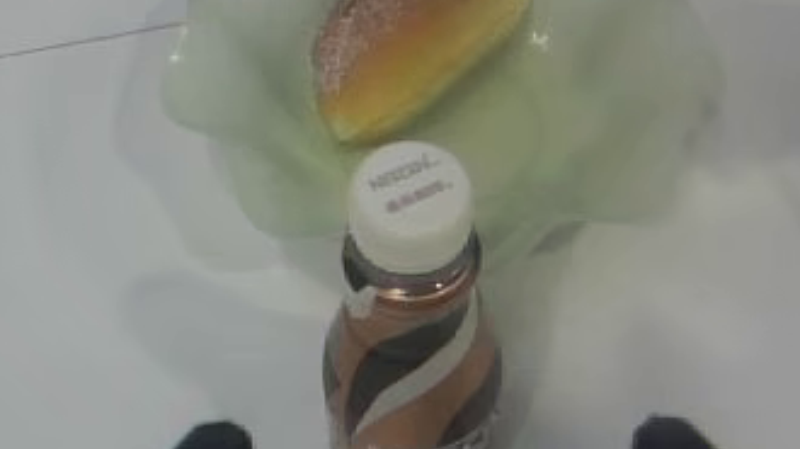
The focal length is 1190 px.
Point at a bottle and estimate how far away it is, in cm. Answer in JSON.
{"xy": [413, 362], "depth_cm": 33.3}
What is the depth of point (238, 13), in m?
0.51
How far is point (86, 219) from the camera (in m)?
0.49
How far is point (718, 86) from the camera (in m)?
0.54
